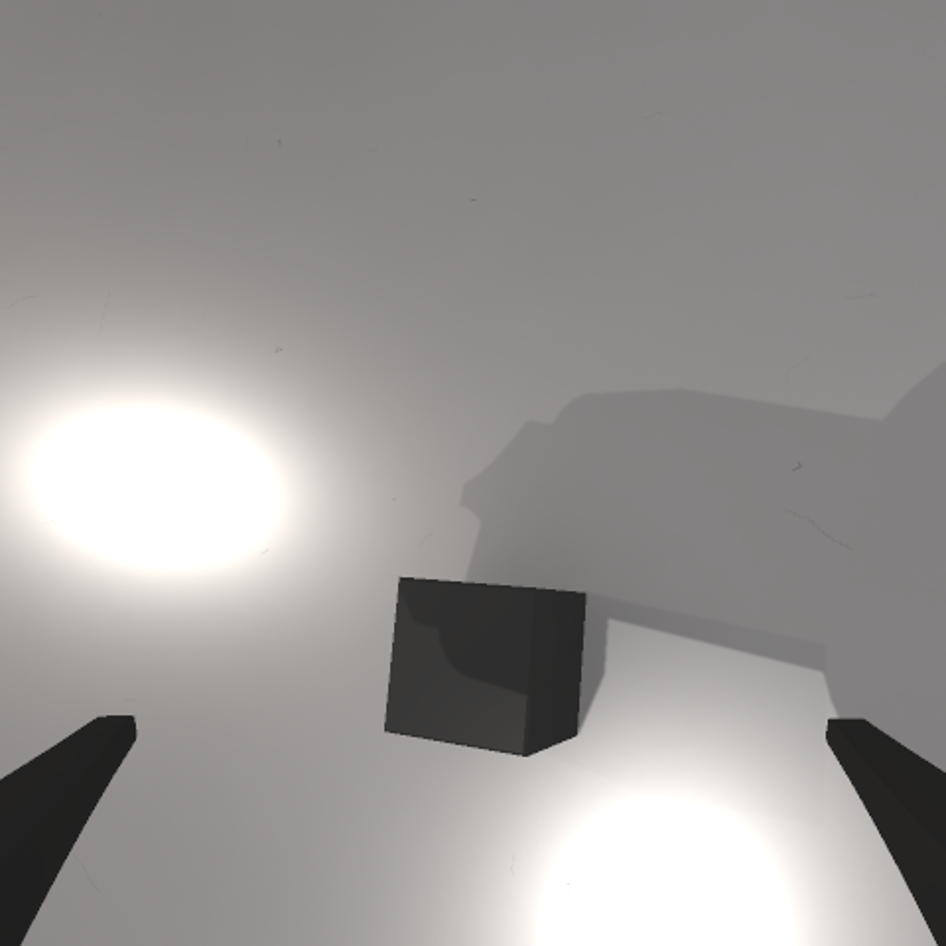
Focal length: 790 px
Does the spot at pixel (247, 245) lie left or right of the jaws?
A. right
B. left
B

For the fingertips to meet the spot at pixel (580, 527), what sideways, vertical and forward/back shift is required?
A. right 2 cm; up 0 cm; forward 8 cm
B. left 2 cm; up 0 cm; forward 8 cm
A

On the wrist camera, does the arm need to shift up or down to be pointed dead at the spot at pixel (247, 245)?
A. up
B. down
A

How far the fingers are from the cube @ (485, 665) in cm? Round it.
4 cm

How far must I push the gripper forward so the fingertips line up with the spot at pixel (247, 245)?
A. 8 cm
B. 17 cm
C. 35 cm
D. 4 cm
B

